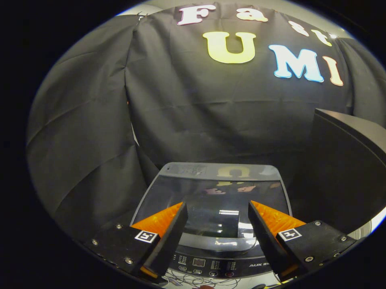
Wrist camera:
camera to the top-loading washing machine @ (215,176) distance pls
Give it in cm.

approx. 34.8 cm

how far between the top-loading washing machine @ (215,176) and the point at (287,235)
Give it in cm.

approx. 30.2 cm

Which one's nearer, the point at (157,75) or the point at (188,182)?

the point at (188,182)

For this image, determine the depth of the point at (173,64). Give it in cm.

approx. 60.8 cm

